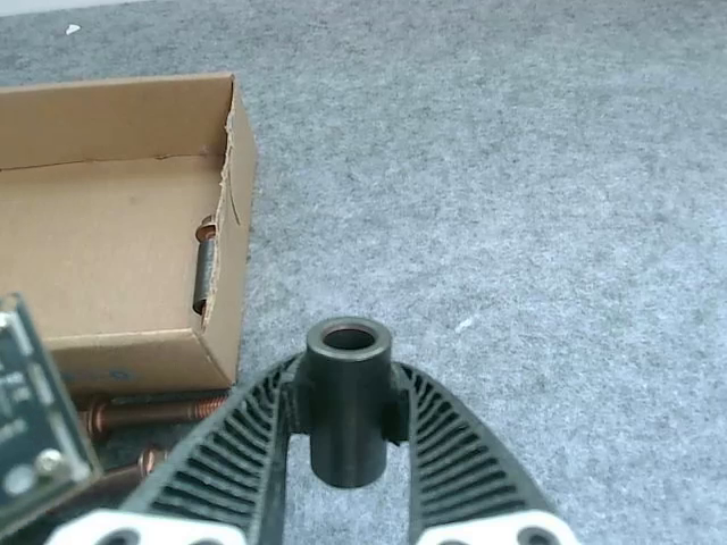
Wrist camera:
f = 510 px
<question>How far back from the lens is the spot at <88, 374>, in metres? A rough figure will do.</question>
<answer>Measured from the camera, the spot at <88, 374> is 0.20m away.</answer>
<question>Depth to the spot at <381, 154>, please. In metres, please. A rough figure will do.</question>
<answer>By my estimate, the spot at <381, 154> is 0.30m from the camera.</answer>
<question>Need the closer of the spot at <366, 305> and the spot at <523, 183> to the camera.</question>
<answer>Of the two, the spot at <366, 305> and the spot at <523, 183>, the one nearest the camera is the spot at <366, 305>.</answer>
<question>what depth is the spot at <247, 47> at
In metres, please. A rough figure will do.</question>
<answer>The spot at <247, 47> is at a depth of 0.36m.</answer>
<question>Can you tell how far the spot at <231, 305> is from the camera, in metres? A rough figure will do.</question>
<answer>From where the picture was taken, the spot at <231, 305> is about 0.22m away.</answer>
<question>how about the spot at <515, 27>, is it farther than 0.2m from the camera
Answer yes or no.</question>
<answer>yes</answer>
